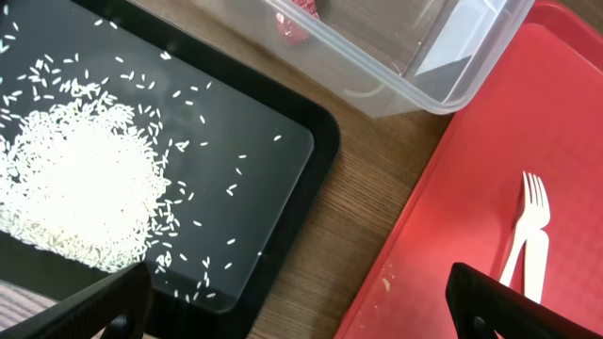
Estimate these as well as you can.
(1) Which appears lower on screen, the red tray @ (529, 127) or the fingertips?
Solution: the fingertips
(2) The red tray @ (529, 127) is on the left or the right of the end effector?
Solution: right
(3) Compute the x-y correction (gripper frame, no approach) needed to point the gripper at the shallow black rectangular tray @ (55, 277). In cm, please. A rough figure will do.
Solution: left by 17 and down by 8
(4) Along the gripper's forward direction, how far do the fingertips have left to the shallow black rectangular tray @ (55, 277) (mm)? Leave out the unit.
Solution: 80
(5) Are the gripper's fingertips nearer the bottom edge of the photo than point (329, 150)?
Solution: yes
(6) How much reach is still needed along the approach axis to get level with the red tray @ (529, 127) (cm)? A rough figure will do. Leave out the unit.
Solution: 21
